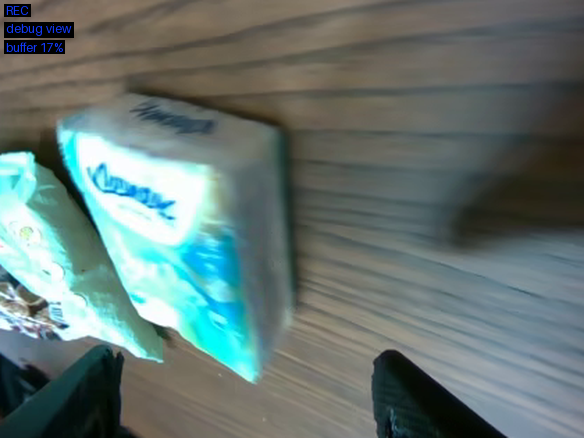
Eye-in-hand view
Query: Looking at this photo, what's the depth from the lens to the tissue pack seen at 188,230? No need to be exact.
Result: 10 cm
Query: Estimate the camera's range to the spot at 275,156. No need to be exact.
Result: 11 cm
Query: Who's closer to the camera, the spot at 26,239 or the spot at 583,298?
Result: the spot at 583,298
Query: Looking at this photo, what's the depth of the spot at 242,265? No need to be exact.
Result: 11 cm
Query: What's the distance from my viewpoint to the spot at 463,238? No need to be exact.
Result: 10 cm
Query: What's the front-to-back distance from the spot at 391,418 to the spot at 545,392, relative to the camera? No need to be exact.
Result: 3 cm
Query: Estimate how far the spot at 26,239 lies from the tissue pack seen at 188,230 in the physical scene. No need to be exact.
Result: 11 cm
